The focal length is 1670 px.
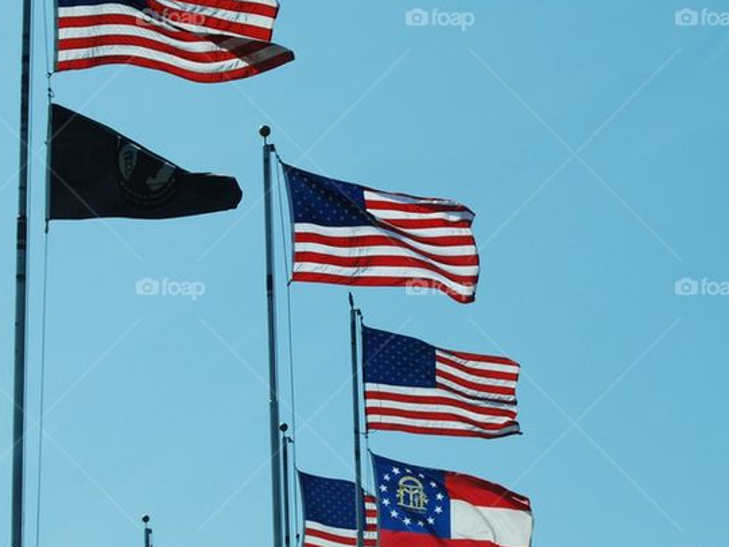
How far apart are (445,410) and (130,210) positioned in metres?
10.3

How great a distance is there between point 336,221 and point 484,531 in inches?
269

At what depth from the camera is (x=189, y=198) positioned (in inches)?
762

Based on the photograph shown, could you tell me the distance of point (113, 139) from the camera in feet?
62.5

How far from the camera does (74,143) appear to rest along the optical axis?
1892cm

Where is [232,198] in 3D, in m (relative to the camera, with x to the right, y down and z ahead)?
(-1.53, -0.87, 19.46)

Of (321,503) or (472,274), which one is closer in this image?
(472,274)

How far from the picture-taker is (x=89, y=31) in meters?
19.2

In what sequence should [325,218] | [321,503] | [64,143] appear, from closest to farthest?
[64,143]
[325,218]
[321,503]

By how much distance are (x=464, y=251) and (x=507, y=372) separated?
13.2 ft

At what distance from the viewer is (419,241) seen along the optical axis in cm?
2509

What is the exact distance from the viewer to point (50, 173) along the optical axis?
18.7m

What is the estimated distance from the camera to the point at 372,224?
81.4ft

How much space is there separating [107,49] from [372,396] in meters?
10.5

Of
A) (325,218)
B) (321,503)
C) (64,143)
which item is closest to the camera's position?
(64,143)

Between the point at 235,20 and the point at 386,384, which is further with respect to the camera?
the point at 386,384

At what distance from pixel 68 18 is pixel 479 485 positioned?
41.9 ft

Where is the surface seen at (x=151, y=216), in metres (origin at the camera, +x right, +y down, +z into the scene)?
(-2.44, -0.65, 19.21)

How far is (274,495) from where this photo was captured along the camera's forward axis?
23208 mm

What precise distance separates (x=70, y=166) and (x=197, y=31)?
2.45 meters

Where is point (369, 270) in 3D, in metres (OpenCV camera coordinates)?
(0.08, -0.05, 24.55)

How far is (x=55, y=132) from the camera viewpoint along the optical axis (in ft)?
62.1

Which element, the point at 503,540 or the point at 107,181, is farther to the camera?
the point at 503,540
